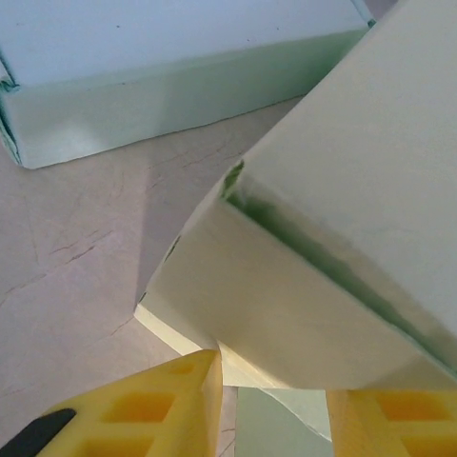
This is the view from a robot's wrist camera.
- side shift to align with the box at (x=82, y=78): left: 0.051 m
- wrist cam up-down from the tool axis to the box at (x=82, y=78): up: 0.065 m
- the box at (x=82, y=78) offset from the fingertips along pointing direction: 0.039 m
